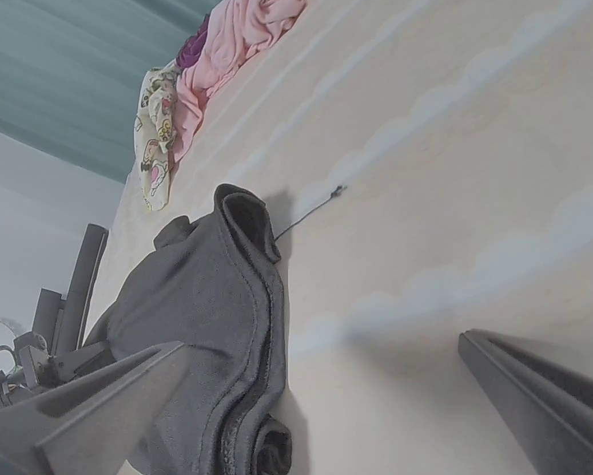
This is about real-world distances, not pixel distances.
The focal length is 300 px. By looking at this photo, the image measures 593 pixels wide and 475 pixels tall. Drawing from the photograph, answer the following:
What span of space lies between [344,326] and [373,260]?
0.102ft

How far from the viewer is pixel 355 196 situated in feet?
0.469

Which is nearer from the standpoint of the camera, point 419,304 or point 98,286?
point 419,304

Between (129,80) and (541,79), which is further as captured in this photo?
(129,80)

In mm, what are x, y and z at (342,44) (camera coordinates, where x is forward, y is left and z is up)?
(189, -33, 141)

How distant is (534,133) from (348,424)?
0.422 ft

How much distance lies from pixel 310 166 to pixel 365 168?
46 mm

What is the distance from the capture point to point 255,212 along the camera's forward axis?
0.178 m

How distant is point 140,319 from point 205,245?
0.415ft

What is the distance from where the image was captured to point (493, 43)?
0.317 feet

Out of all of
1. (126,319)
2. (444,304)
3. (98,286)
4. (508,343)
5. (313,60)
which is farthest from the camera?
(98,286)

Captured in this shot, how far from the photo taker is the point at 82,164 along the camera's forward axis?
7.367 ft

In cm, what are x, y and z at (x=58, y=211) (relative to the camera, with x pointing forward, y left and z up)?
(208.2, 197.7, 15.9)

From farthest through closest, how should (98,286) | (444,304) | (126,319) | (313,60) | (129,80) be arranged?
(129,80) → (98,286) → (126,319) → (313,60) → (444,304)

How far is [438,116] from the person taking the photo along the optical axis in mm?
114

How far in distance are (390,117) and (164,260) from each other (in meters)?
0.227

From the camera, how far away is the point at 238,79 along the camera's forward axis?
37.2 cm

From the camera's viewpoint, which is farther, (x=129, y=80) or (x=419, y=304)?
(x=129, y=80)

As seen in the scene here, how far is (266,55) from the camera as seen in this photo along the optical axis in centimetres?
31.5

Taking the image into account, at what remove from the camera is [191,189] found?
36.5 centimetres

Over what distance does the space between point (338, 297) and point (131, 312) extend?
255 millimetres

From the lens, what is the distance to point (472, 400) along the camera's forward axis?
77 millimetres

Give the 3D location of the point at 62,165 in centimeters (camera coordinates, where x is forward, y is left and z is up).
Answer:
(215.3, 204.8, 56.5)
